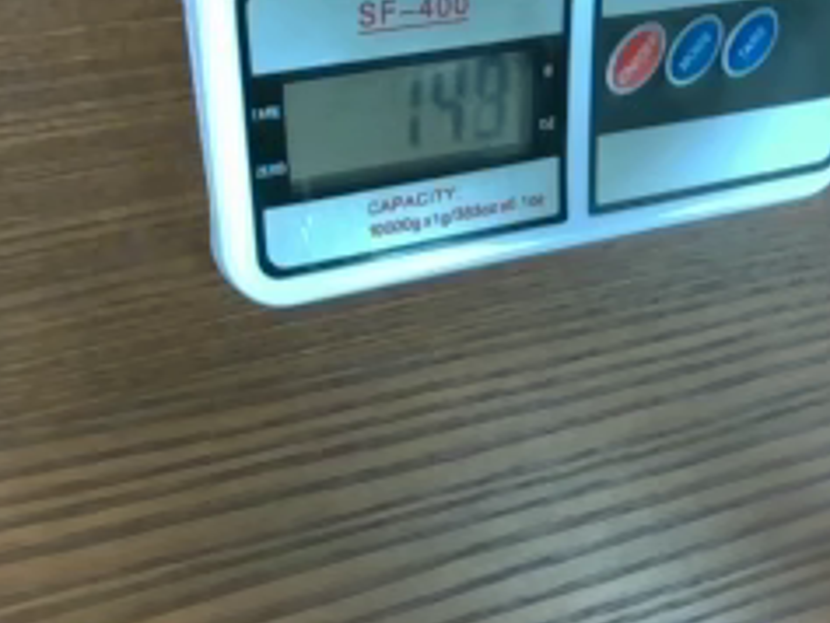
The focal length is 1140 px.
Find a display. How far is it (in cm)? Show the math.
Pixel: (443, 110)
Endpoints: (403, 64), (416, 161)
Apparent span = sqrt((416 - 403)**2 + (161 - 64)**2) = 98 px
Actual span ~ 1.8 cm
Depth = focal length * actual span / apparent span = 1140 * 1.8 / 98 = 20.9 cm
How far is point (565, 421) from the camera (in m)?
0.27
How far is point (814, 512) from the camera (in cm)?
30.5
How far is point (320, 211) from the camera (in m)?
0.21
